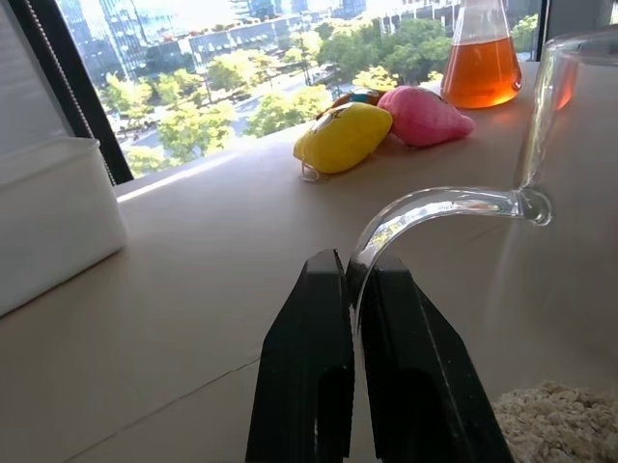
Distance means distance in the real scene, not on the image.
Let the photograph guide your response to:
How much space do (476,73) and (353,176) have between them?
8.91 inches

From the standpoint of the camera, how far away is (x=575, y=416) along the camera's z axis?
0.405 feet

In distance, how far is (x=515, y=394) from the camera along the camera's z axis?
0.137 meters

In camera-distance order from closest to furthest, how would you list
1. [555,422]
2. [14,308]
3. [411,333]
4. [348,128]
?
1. [411,333]
2. [555,422]
3. [14,308]
4. [348,128]

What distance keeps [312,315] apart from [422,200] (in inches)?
1.53

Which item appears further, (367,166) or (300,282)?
(367,166)

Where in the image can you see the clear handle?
(439,206)

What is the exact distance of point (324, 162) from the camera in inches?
14.78

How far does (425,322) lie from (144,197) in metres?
0.444

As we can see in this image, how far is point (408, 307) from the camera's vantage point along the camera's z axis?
0.233 feet

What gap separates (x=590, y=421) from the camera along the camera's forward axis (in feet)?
0.401

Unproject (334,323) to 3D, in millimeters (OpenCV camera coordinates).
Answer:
(4, 16, 67)

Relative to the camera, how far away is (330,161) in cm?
37.6

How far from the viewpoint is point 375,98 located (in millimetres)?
420

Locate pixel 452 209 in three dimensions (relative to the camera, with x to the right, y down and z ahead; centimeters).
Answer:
(3.3, -0.5, 9.0)

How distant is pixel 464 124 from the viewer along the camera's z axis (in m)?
0.415

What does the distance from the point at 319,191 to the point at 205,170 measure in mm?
190
